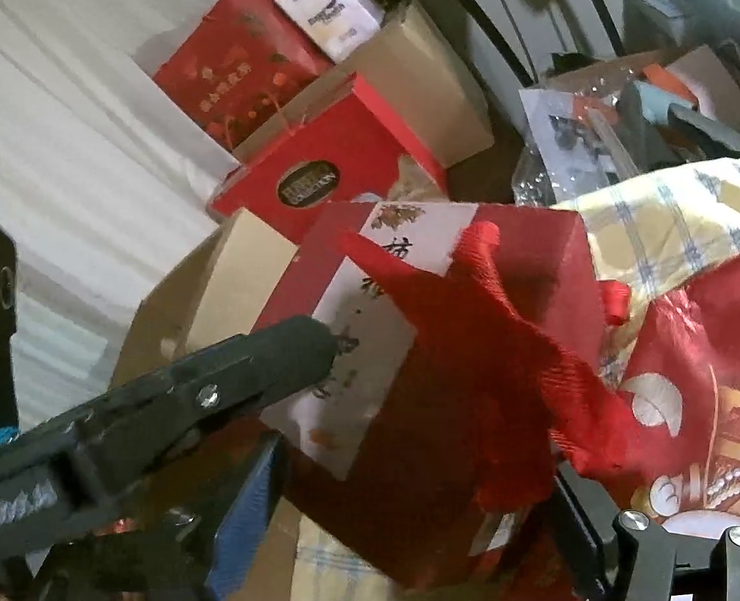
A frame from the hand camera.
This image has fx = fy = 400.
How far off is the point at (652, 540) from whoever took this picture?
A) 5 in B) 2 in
B)
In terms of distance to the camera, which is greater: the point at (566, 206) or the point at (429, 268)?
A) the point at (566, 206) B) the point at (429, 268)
A)
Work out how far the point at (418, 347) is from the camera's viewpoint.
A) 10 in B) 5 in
B)
